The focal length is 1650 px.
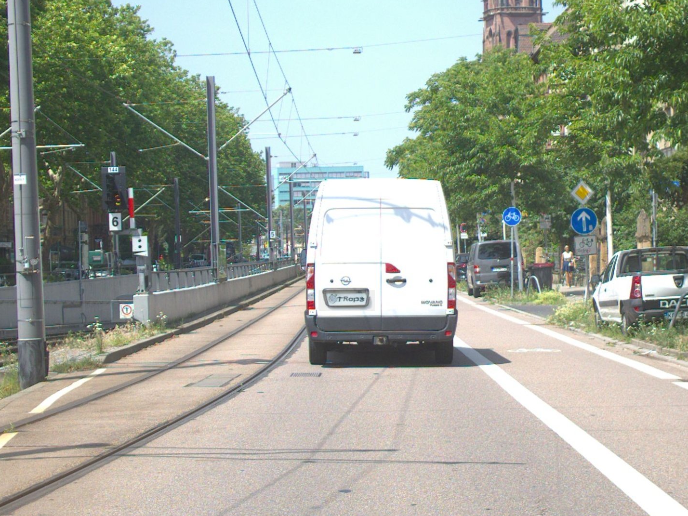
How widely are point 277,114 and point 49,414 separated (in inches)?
1370

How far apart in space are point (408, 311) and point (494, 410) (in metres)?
5.09

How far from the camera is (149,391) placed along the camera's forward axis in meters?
18.9

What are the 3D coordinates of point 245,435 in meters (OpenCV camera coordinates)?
(-0.82, 1.48, 13.90)

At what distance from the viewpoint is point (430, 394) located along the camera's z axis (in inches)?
709

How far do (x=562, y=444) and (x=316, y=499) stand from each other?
3.48m

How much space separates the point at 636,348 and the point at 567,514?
1784 centimetres

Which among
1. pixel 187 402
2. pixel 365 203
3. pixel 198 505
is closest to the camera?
pixel 198 505

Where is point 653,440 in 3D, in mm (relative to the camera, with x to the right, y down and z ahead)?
(2515, 1474, 13396)

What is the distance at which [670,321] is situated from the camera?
85.7 feet

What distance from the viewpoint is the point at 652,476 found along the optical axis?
1125 centimetres

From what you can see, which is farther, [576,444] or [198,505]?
[576,444]

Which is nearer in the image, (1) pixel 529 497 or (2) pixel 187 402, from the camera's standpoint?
(1) pixel 529 497

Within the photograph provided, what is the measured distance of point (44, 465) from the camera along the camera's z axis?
1205 cm

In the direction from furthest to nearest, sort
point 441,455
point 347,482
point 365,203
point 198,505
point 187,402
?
1. point 365,203
2. point 187,402
3. point 441,455
4. point 347,482
5. point 198,505

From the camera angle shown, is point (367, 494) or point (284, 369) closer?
point (367, 494)

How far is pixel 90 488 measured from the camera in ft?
35.2

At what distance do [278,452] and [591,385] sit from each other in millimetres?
7481

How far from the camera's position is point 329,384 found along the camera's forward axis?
19.5 meters

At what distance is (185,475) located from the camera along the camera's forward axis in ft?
36.5

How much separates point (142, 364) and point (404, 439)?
10899 millimetres

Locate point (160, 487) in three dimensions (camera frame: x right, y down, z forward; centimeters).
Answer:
(-119, 148, 1071)

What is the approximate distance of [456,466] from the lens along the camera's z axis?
38.8 feet
